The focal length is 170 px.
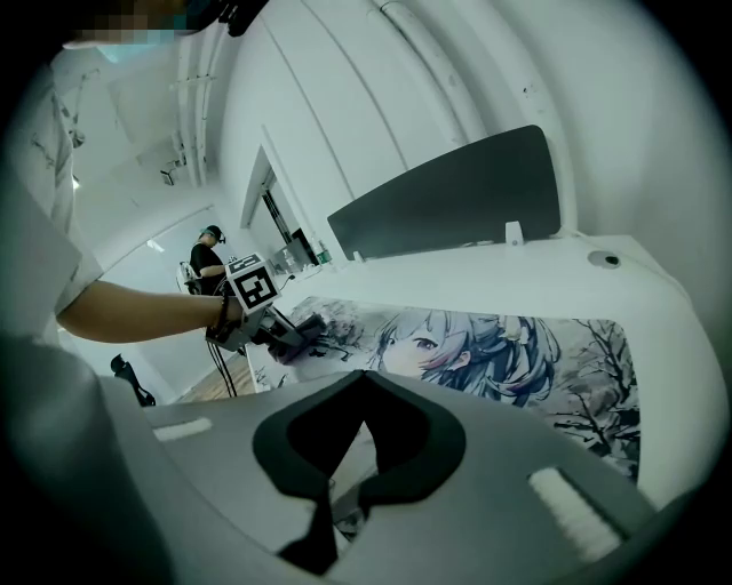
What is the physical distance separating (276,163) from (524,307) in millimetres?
1392

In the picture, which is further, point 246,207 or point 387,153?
point 246,207

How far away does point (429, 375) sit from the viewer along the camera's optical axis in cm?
18.6

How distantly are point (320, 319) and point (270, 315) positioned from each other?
10.8 centimetres

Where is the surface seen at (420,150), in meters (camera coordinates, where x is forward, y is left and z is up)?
(0.466, -0.176, 0.446)

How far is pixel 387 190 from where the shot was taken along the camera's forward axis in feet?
1.627

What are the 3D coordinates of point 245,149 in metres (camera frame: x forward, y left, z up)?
(1.089, 1.061, 1.207)

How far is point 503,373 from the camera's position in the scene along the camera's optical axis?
0.142m

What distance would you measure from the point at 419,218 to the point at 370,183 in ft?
1.044

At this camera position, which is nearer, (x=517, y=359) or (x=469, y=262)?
(x=517, y=359)

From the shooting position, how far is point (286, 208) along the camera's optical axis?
1546mm

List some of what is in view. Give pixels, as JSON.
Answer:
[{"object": "person", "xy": [211, 256]}]

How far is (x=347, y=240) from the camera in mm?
767

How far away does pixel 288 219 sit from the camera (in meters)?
1.627

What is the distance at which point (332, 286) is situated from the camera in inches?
26.27

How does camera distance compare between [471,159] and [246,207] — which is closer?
[471,159]

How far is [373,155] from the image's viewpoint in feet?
1.889

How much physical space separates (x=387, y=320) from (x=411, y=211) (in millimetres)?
351
